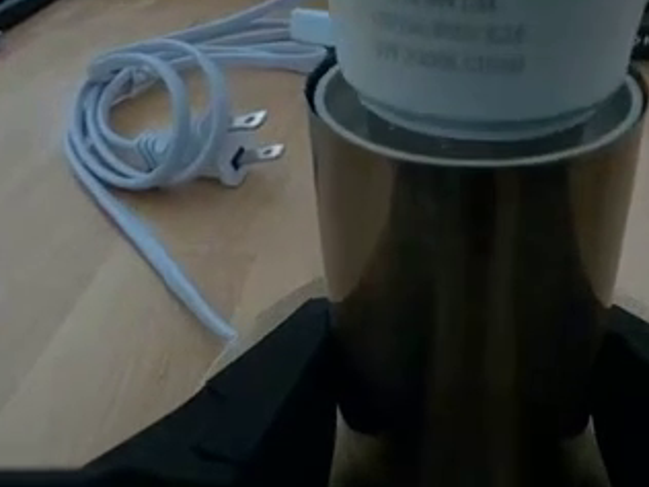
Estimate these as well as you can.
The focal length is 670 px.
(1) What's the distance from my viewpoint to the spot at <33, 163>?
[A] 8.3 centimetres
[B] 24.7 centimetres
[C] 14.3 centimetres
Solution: B
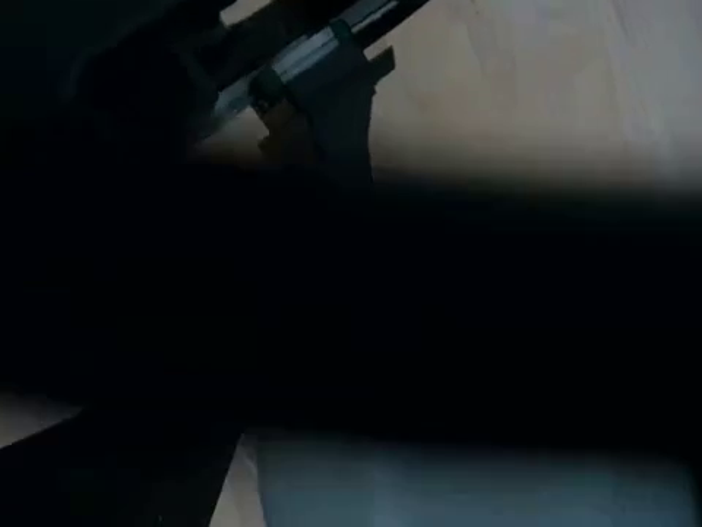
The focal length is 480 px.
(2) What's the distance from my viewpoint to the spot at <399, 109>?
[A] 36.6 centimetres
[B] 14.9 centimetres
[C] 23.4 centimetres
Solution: C
